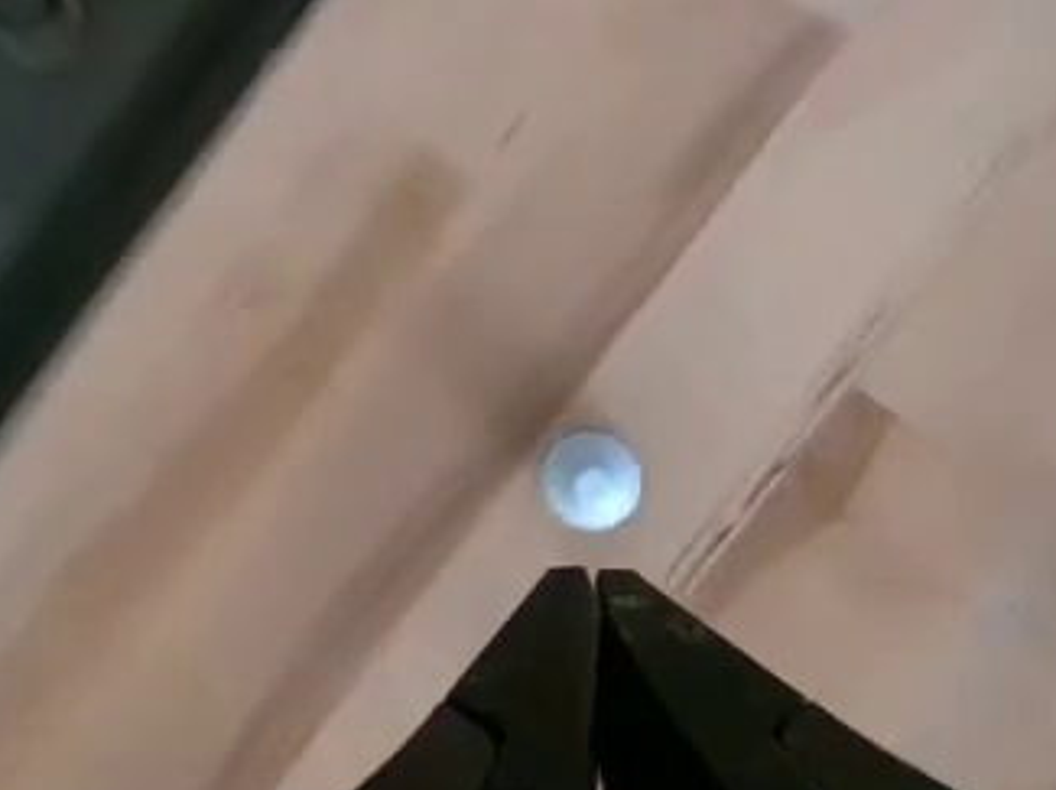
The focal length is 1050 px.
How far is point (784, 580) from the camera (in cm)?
21.3
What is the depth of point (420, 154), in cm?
21.9
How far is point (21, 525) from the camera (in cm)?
22.5
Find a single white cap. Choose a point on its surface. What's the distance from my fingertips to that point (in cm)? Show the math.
Where the fingertips would meet: at (594, 608), depth ~ 10.9 cm
Single white cap: at (589, 479), depth ~ 19.5 cm
Forward = object depth - fingertip depth = 19.5 - 10.9 = 8.6 cm
Right of the fingertips ~ 0.7 cm
Down from the fingertips ~ -0.9 cm
Total distance = sqrt(forward**2 + right**2 + down**2) = sqrt(8.6**2 + 0.7**2 + (-0.9)**2) = 8.7 cm
